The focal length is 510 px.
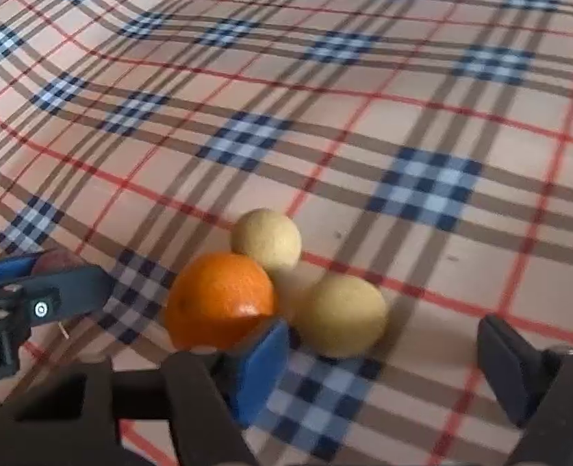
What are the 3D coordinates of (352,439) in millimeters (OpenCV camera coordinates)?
(19, 66, 153)

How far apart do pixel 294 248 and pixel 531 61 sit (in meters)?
0.172

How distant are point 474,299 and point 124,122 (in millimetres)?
241

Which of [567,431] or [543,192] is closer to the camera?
[567,431]

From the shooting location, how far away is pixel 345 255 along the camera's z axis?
0.661 ft

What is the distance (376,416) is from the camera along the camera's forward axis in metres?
0.156

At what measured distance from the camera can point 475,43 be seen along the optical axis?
10.84 inches

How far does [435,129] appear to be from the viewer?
231mm

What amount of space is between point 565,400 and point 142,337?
17.2 cm

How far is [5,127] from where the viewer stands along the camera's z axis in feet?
1.143

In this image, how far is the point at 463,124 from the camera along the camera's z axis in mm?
229

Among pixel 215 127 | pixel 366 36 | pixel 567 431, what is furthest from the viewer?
pixel 366 36

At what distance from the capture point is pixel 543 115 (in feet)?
0.717

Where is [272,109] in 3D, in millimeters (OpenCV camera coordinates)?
(-9, -67, 277)

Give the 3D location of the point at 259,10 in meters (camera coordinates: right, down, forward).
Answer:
(-0.027, -0.173, 0.378)

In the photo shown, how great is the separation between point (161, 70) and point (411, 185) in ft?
0.712

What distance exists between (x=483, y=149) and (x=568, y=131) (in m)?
0.044

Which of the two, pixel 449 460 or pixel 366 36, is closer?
pixel 449 460

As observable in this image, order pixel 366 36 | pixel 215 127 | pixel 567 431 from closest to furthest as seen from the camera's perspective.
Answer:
pixel 567 431, pixel 215 127, pixel 366 36

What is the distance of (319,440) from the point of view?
15.7 centimetres

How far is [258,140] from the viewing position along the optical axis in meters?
0.262

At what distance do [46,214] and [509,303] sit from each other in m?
0.247

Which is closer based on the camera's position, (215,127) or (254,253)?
(254,253)
